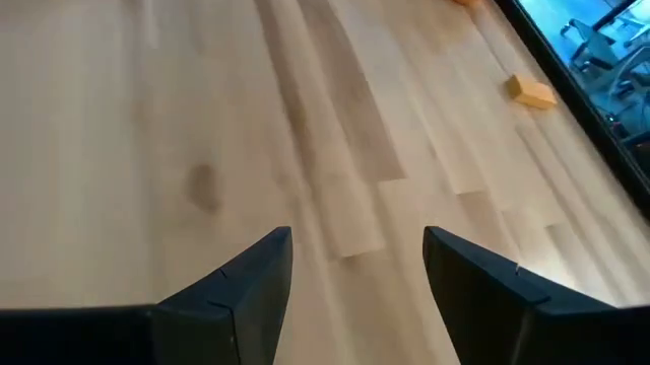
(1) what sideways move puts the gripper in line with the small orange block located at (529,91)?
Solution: 221 millimetres right
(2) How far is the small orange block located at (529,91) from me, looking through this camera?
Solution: 385 millimetres
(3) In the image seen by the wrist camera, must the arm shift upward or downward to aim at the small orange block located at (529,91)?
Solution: Up
